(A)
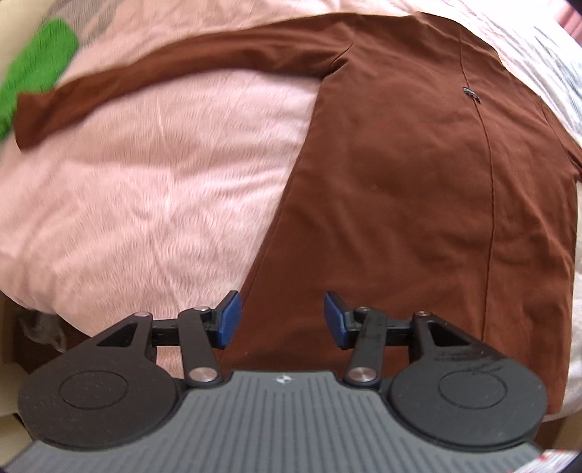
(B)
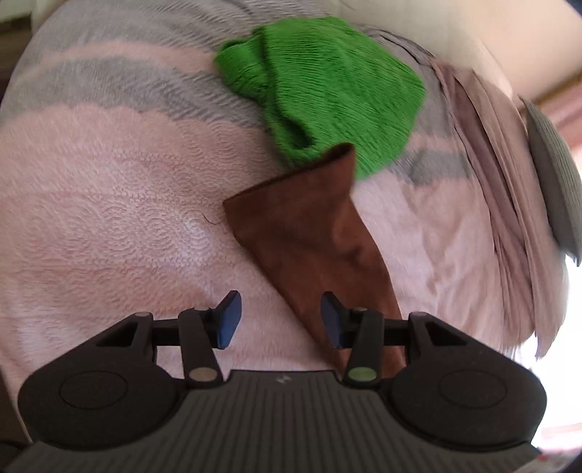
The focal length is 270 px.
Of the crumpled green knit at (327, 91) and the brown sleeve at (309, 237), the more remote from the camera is the crumpled green knit.
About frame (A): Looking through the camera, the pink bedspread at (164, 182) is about twenty-two centimetres away.
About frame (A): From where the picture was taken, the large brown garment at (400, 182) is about twenty-two centimetres away.
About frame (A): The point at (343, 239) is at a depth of twenty-one centimetres.
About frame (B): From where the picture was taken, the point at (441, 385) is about five centimetres away.
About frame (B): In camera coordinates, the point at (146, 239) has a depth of fourteen centimetres.
